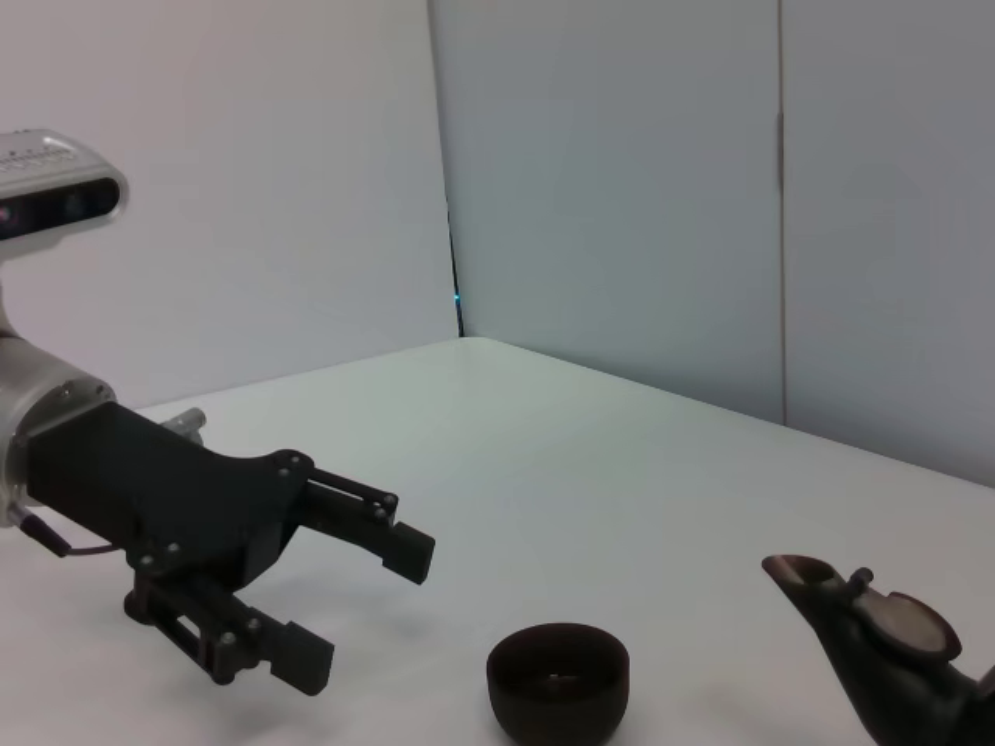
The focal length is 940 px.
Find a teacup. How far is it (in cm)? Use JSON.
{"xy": [558, 676], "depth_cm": 36.2}
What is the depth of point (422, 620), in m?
0.427
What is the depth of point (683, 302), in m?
0.714
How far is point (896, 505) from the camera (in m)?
0.504
